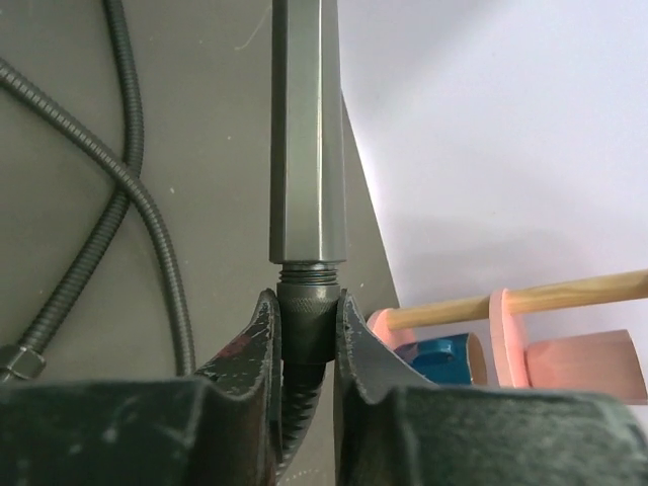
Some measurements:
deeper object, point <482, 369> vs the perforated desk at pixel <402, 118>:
no perforated desk visible
pixel of the handle:
<307, 132>
measured distance point <540, 238> to point <462, 377>:
276 millimetres
